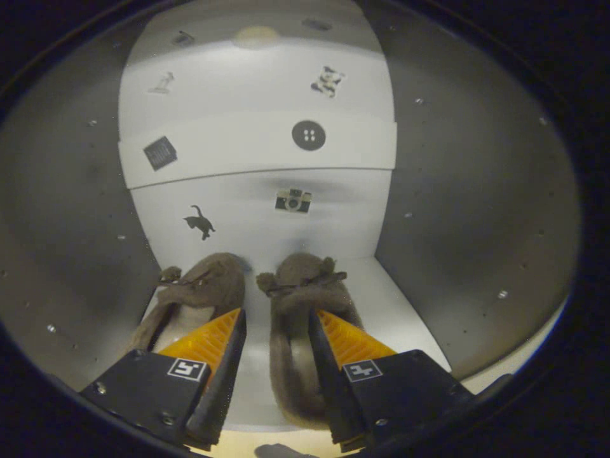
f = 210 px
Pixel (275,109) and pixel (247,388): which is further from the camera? pixel (275,109)
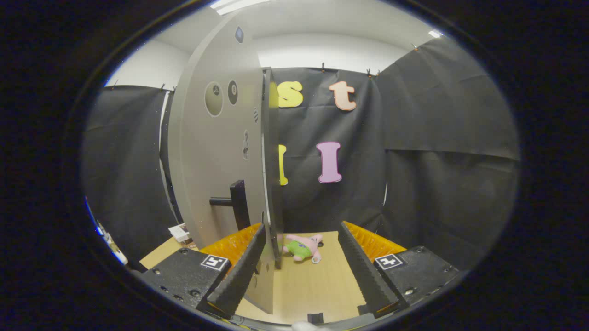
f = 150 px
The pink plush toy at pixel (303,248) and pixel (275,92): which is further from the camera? pink plush toy at pixel (303,248)
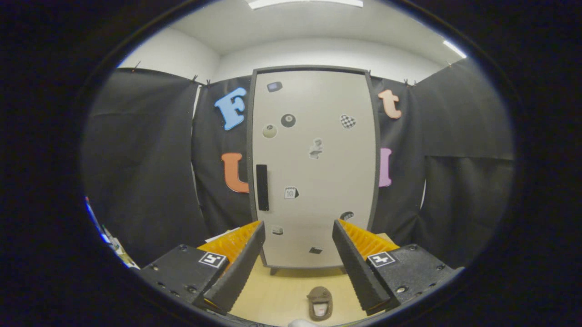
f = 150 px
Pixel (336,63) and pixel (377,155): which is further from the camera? pixel (336,63)
